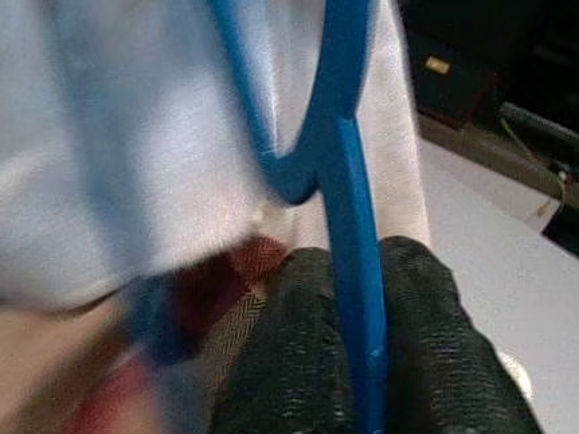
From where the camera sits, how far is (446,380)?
0.06 meters

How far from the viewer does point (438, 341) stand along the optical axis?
0.216 feet

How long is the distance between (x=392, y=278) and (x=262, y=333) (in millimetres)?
21

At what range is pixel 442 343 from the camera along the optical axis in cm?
6.6

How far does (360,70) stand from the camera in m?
0.08

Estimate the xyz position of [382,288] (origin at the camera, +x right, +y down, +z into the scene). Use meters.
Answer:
(0.013, 0.010, 0.075)

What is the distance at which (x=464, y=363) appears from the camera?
64 millimetres

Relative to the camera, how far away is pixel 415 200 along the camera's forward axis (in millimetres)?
125

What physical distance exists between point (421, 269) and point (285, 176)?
38 millimetres

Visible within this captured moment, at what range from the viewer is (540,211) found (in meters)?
1.30

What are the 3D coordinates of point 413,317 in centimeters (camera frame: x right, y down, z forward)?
(1.6, 1.3, 7.0)

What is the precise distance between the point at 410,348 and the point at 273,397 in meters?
0.02

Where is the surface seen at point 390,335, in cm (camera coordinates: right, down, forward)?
(1.3, 1.6, 7.2)

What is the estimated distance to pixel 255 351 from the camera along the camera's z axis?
0.222ft

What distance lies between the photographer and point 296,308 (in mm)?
71
